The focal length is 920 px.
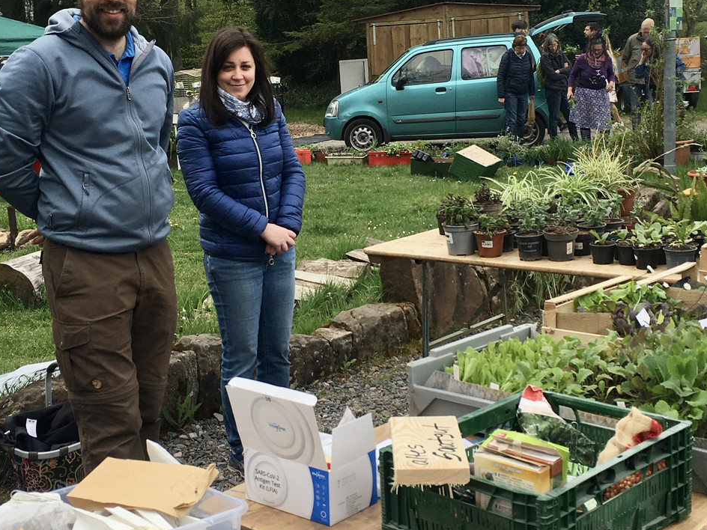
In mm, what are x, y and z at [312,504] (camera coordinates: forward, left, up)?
(2042, 91, -533)

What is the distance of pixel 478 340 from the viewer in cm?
277

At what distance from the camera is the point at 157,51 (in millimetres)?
3008

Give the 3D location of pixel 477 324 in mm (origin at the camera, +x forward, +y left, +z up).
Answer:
(5581, -752, -361)

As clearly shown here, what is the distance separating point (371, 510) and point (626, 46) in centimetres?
1257

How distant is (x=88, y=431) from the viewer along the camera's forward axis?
2.80 meters

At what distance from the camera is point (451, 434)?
1862 mm

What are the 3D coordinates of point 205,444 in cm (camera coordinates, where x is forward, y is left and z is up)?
(406, 65, -79)

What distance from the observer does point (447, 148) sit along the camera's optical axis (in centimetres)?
1120

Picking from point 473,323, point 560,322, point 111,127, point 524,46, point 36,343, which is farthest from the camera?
point 524,46

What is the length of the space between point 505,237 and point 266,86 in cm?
179

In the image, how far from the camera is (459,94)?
42.2 ft

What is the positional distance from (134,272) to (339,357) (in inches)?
91.7

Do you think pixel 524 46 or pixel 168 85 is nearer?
pixel 168 85

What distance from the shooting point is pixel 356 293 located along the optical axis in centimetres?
573

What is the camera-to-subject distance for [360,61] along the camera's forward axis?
21899mm

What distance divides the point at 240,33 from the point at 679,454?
7.02 ft

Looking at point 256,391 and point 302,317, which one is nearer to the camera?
point 256,391

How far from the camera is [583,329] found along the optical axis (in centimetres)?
321

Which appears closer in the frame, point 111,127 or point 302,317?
point 111,127

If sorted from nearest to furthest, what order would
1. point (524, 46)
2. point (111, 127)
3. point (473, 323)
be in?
point (111, 127) < point (473, 323) < point (524, 46)

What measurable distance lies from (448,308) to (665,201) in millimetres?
1808

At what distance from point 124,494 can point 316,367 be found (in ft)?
9.83
